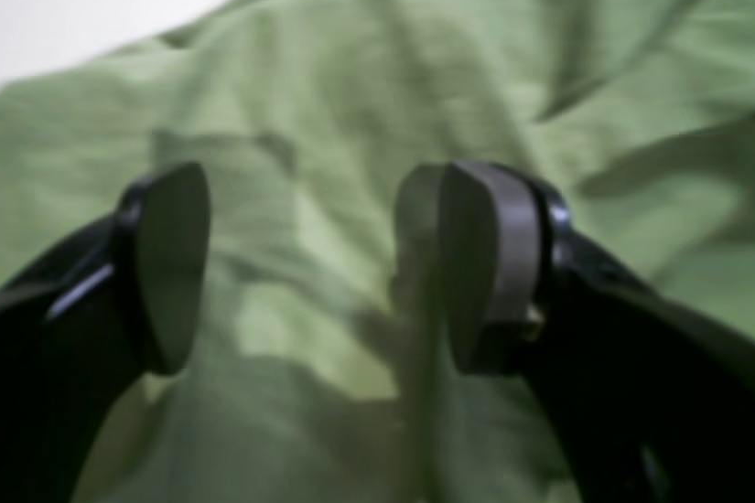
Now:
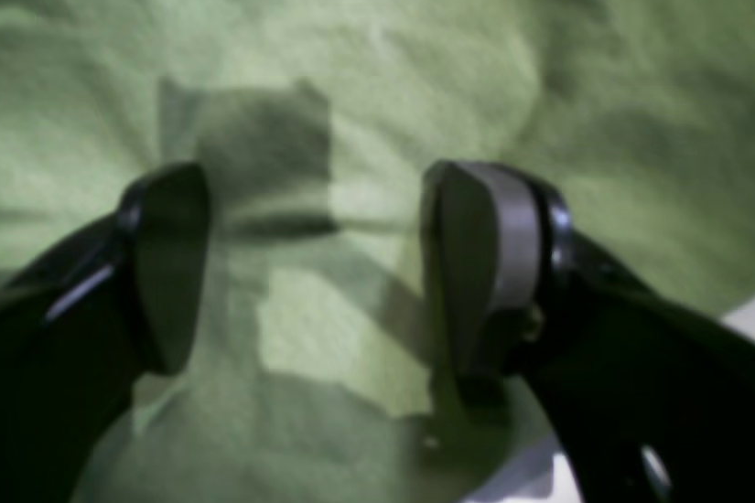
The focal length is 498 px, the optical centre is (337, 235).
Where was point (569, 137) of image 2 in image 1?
[377, 260]
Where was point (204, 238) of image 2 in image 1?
on the gripper
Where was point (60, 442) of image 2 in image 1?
on the gripper
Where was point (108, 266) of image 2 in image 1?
on the gripper
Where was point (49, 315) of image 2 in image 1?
on the gripper
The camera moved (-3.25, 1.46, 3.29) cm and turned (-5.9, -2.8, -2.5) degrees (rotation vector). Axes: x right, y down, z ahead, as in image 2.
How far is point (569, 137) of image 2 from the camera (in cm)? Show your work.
Match in image 1: (377, 260)
Lens distortion: small
Without the rotation = (377, 260) rotated by (5.9, 2.8, 2.5) degrees = (402, 211)
Disparity in x = 402 - 569 = -167 px
Pixels from centre = 402 - 337 = 65 px
Depth = (focal length × move right - pixels from centre × move ahead) / disparity = (498 × (-3.25) - 65 × 3.29) / (-167) = (-1618.5 - 213.85) / (-167) = -1832.35 / (-167) = 11.0 cm
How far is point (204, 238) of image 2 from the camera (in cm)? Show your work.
Match in image 1: it moves with the camera, so can't triangulate
Depth by eye ≈ 10.6 cm
